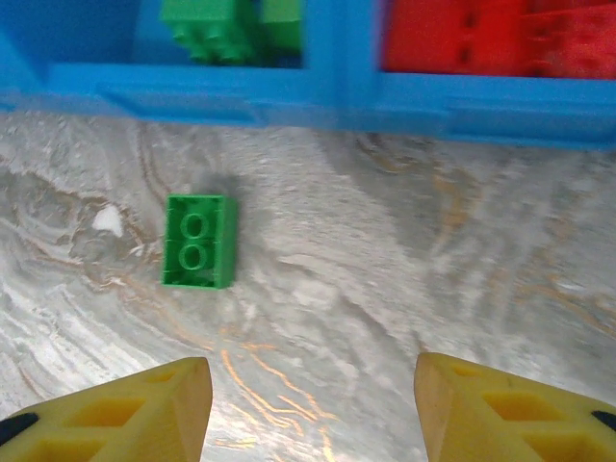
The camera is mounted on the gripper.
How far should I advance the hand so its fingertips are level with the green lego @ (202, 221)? 0.114 m
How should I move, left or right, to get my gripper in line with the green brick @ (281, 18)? left
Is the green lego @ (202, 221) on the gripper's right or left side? left
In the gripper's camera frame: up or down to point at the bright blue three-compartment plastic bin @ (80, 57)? up
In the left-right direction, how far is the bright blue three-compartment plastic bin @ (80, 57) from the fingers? left by 0.121 m
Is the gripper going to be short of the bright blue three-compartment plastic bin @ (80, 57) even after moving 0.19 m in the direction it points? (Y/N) N
